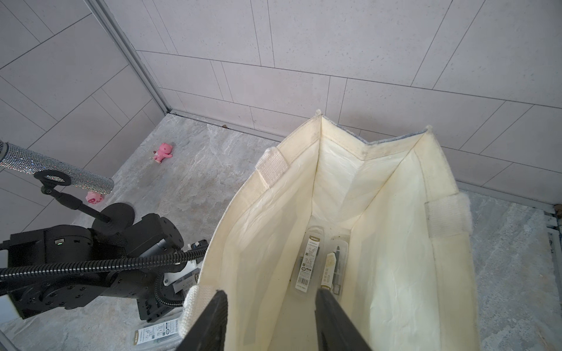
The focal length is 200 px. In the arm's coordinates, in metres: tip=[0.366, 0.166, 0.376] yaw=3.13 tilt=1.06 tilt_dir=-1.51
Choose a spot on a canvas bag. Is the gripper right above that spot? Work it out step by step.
Canvas bag: pixel (379, 190)
Spot straight below the gripper: (296, 320)
Gap right in the image ≈ 0.155 m
Gap up in the image ≈ 0.171 m
Image right, in the arm's axes = (cos(yaw), sin(yaw)) = (cos(3.13), sin(3.13)) = (-1.000, 0.012)
Image up, in the arm's axes = (-sin(yaw), cos(yaw)) = (-0.012, -1.000)
Move = gap right · image right + gap up · image up = 0.155 · (-1.000, 0.012) + 0.171 · (-0.012, -1.000) = (-0.157, -0.169) m
New position = tip + move = (0.366, 0.166) + (-0.157, -0.169) = (0.209, -0.003) m
Distance to move = √((-0.157)² + (-0.169)²) = 0.231 m
Lined up (within 0.02 m)? 0.231 ≥ 0.02, so no
